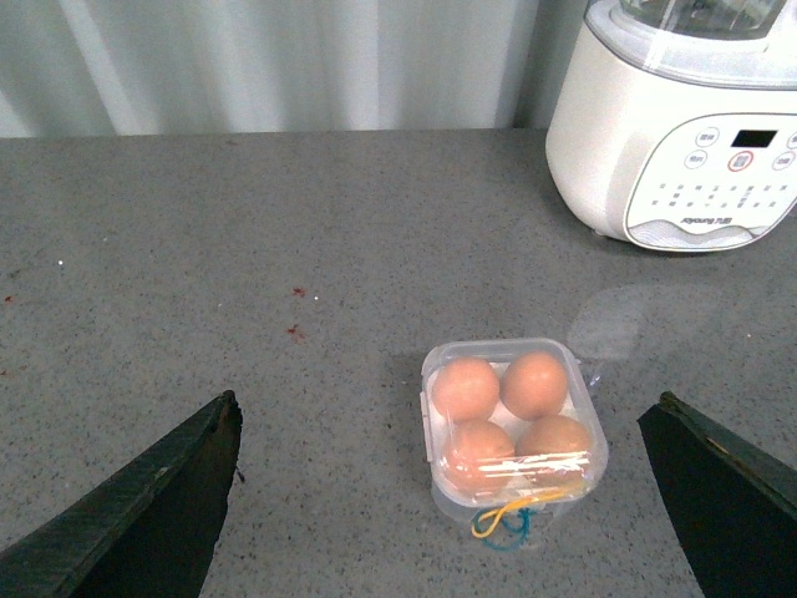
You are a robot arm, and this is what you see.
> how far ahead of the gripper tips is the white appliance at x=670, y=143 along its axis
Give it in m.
0.315 m
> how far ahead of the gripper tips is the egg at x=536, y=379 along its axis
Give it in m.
0.165 m
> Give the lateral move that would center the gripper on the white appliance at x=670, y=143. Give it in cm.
right 20.2 cm
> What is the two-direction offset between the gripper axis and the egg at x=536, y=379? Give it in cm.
right 7.7 cm, down 12.2 cm
